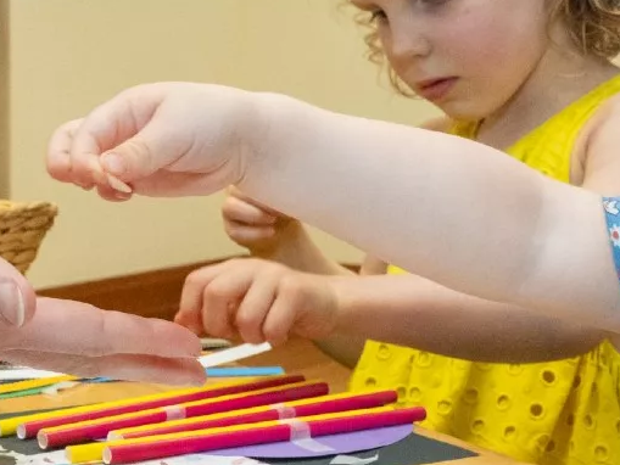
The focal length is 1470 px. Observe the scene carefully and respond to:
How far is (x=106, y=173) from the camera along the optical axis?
0.70 metres

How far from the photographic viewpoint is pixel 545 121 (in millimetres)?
1357

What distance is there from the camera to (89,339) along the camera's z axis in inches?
31.2

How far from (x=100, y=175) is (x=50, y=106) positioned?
1.98 metres

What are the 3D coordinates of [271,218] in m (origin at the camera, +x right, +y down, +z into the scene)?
(-0.03, -0.01, 1.21)

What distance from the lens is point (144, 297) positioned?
2.90 meters

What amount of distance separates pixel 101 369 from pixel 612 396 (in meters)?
0.56

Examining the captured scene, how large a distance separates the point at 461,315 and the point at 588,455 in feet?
0.63

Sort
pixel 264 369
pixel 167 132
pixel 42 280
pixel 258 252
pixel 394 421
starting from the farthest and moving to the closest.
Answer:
pixel 42 280, pixel 258 252, pixel 264 369, pixel 394 421, pixel 167 132

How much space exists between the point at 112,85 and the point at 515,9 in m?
1.52

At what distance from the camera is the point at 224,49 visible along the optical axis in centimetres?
298

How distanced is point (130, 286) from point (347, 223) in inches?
80.9

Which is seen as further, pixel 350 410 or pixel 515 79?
pixel 515 79

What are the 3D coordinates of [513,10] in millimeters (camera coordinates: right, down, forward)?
(181, -198, 1314)

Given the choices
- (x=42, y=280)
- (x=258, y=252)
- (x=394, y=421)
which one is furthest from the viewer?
(x=42, y=280)

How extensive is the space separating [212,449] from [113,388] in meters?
0.21

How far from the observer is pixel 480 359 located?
1166 mm

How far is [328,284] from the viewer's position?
1.11 meters

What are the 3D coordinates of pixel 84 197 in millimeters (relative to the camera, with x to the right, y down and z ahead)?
(-418, -64, 2722)

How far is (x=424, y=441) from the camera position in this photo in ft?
2.87

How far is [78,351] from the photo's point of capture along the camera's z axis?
0.80 meters

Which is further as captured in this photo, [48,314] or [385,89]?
[385,89]

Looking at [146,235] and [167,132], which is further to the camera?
[146,235]
